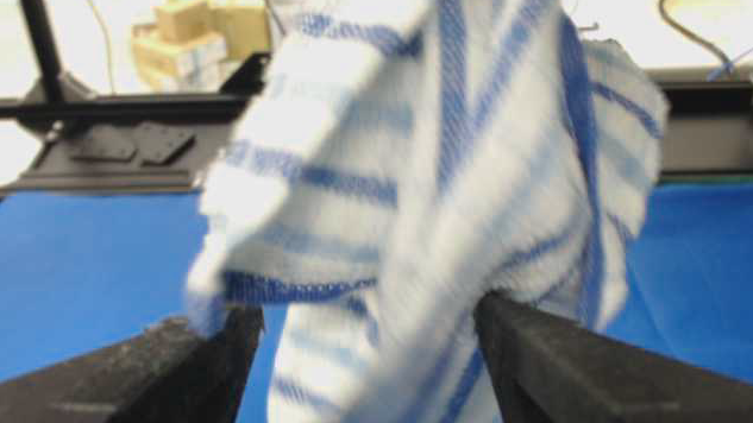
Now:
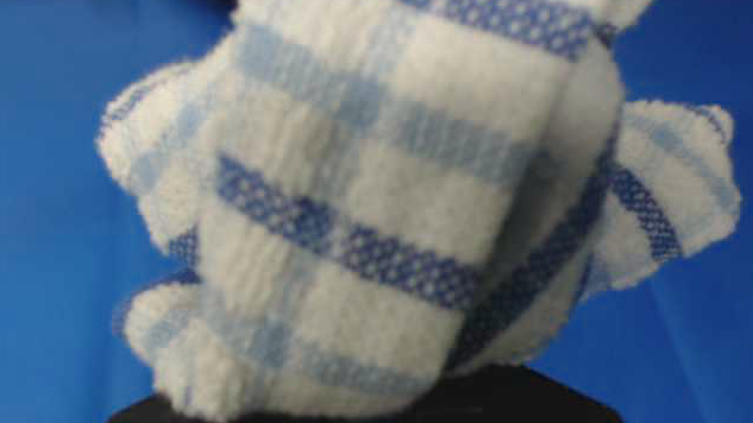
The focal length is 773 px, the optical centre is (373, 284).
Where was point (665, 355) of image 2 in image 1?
out of view
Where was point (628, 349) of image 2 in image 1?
out of view
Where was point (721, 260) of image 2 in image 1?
out of view
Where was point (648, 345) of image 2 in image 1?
out of view
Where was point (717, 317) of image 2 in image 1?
out of view
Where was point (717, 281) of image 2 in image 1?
out of view
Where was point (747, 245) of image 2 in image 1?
out of view
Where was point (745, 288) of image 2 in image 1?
out of view
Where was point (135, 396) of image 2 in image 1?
out of view
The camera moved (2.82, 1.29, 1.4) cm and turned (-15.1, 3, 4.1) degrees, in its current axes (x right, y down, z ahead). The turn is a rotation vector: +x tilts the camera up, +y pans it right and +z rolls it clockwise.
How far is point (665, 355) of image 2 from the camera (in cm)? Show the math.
In image 1: out of view, so can't triangulate
Estimated depth: about 36.9 cm
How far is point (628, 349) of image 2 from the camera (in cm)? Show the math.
In image 1: out of view, so can't triangulate
Estimated depth: about 37.1 cm
